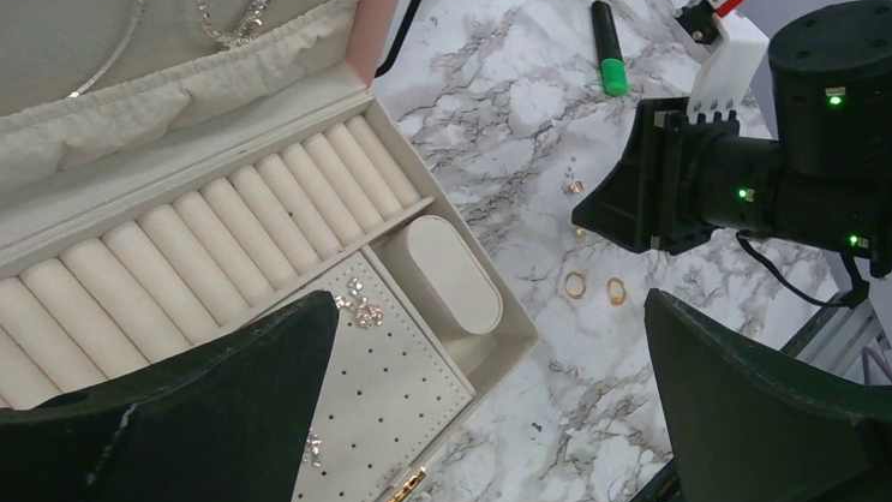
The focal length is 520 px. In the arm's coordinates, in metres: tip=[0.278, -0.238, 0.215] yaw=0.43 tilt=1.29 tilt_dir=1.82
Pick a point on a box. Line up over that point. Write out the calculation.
Box: at (192, 115)
Where the gripper would land: (355, 355)
Offset right in the image ≈ -0.086 m
Offset up in the image ≈ 0.087 m
Image right, in the arm's axes = (cos(yaw), sin(yaw)) = (cos(0.43), sin(0.43)) = (0.909, 0.417)
Image up, in the arm's axes = (-sin(yaw), cos(yaw)) = (-0.417, 0.909)
Move = offset right * image right + offset up * image up = -0.086 * (0.909, 0.417) + 0.087 * (-0.417, 0.909) = (-0.114, 0.043) m
New position = tip + move = (0.278, -0.238) + (-0.114, 0.043) = (0.164, -0.195) m
Distance to move = sqrt((-0.114)^2 + 0.043^2) = 0.122 m
Lined up to begin with (within 0.02 m)? 0.122 >= 0.02, so no
